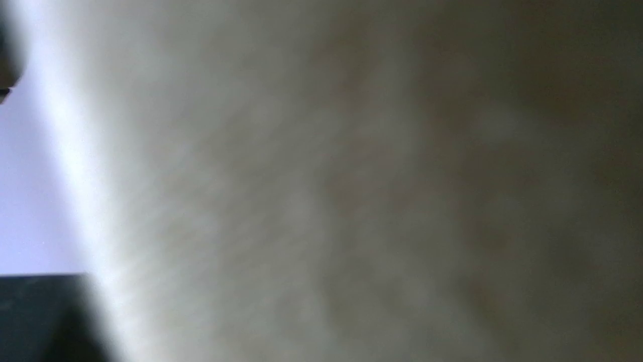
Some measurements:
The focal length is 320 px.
Input: I need the actual distance from the surface at (65, 305) to the surface at (29, 134), not the on-screen one.
A. 30.7 cm
B. 60.5 cm
C. 15.6 cm
D. 7.9 cm
Output: B
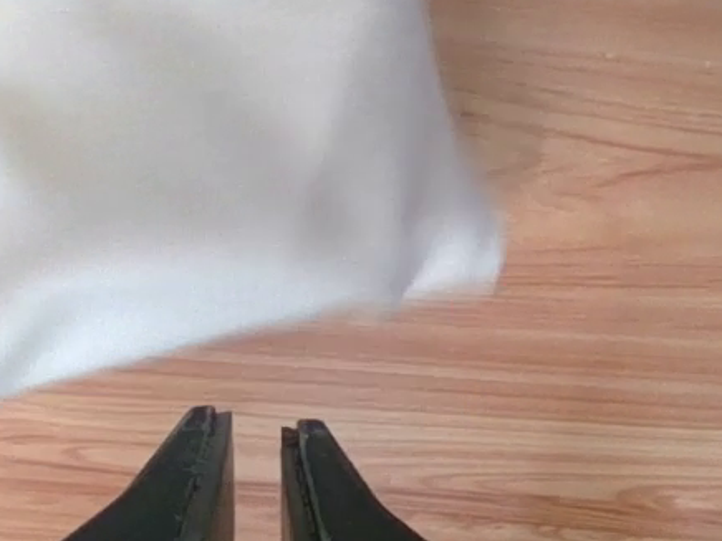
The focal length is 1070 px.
Input: I need the actual distance from the surface at (519, 316) to the surface at (310, 469), not the on-screen one.
A. 29.3 cm
B. 58.7 cm
C. 117.8 cm
D. 14.6 cm
Output: D
